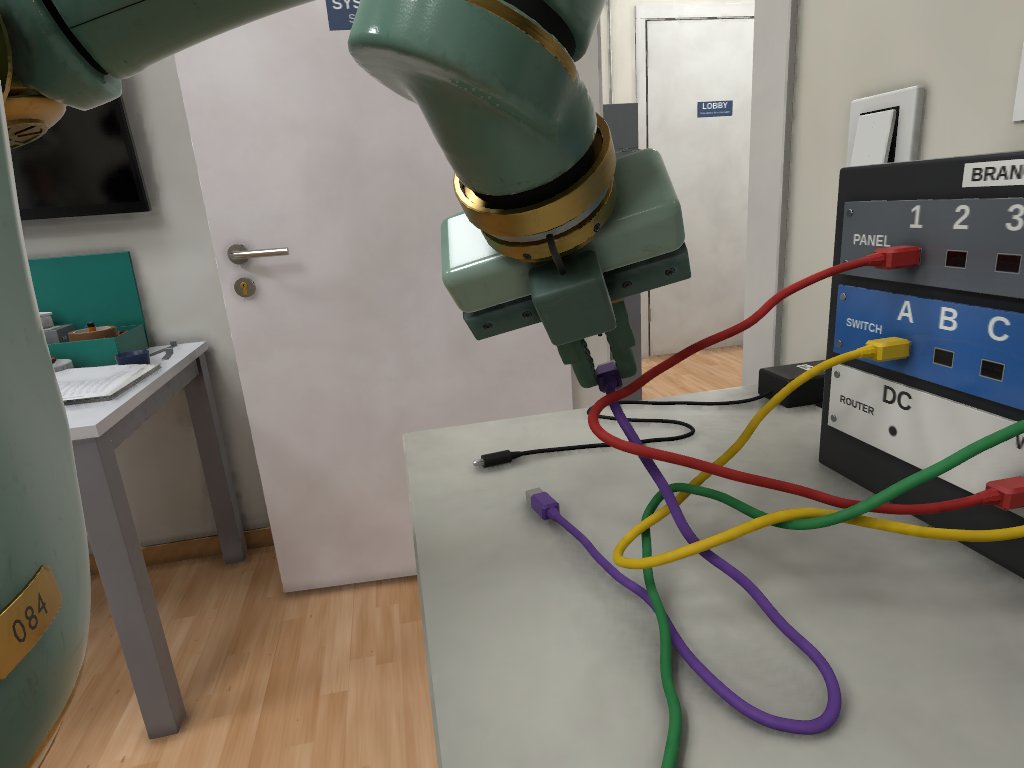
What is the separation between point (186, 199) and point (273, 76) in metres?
0.556

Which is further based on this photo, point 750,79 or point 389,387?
point 750,79

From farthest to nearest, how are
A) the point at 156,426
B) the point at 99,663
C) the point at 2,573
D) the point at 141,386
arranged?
1. the point at 156,426
2. the point at 99,663
3. the point at 141,386
4. the point at 2,573

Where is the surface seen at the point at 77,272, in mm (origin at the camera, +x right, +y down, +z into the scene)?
(-1272, -326, 1811)

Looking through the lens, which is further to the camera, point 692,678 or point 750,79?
point 750,79

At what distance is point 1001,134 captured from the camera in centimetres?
49.5

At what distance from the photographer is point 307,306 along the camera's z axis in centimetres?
164.6

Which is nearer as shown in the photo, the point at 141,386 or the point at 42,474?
the point at 42,474

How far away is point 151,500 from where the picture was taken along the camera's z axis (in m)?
2.045

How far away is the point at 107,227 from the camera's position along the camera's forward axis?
5.943ft

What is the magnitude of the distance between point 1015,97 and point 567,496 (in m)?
0.467

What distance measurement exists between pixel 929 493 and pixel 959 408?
6.7 cm

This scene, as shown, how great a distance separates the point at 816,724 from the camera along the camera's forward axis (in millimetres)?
264

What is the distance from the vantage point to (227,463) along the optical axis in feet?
6.632

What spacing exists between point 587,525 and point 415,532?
4.97 inches

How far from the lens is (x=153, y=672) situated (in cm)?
133.6

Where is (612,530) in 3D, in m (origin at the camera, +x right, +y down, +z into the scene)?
(0.071, 0.104, 0.439)

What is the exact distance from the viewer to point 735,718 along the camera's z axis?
0.277 m

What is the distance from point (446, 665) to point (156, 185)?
1.936 meters

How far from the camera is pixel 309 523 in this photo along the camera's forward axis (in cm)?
181.5

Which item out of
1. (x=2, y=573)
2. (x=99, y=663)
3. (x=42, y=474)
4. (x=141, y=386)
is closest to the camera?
(x=2, y=573)

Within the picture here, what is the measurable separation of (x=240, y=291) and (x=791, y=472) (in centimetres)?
147.7

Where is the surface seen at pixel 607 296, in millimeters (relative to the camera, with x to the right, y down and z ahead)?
(42, -39, 272)
